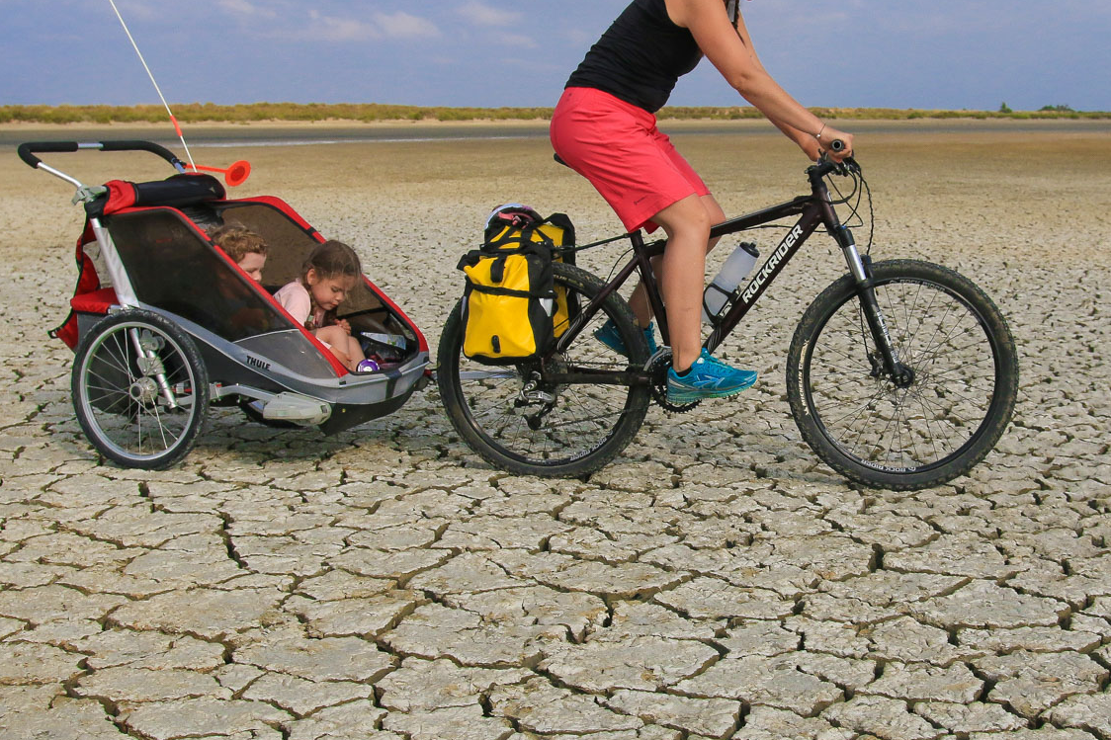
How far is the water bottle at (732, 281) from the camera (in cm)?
452.0
